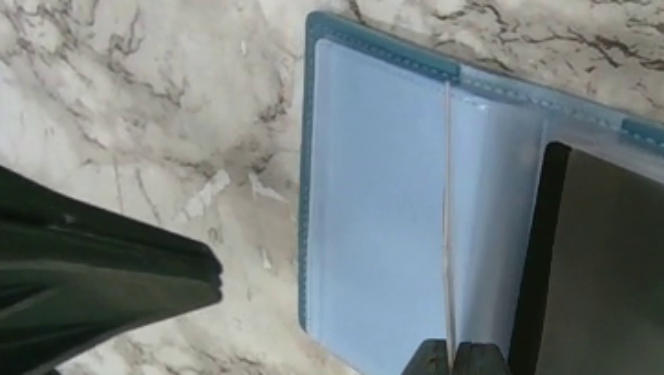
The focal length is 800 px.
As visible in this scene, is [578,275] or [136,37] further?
[136,37]

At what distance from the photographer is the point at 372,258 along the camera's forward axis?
0.217 m

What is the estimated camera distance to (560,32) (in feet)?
0.552

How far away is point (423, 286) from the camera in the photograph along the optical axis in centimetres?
20.5

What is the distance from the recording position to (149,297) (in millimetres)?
213

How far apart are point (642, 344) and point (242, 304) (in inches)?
6.69

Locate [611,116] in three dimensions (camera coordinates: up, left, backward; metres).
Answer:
(0.015, -0.059, -0.161)

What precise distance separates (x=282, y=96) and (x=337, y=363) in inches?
3.42

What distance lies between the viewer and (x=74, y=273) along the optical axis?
0.202m

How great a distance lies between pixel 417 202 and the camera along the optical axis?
0.198m

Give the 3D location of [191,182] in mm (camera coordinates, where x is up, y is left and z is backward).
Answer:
(1, 48, -301)

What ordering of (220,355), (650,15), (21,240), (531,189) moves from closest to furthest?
1. (650,15)
2. (531,189)
3. (21,240)
4. (220,355)

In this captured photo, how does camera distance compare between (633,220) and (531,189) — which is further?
(531,189)

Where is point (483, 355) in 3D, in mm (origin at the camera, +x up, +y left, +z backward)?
(-28, -25, -128)

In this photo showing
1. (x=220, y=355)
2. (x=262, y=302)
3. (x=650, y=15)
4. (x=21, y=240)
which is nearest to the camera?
(x=650, y=15)

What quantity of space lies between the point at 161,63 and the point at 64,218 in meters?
0.103

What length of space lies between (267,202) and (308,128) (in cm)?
4.2

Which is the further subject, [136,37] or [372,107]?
[136,37]

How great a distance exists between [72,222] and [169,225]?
0.118m

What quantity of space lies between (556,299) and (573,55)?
54 mm

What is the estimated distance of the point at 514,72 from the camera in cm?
18.0

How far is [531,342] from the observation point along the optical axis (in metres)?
0.182

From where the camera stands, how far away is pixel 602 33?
0.160 meters
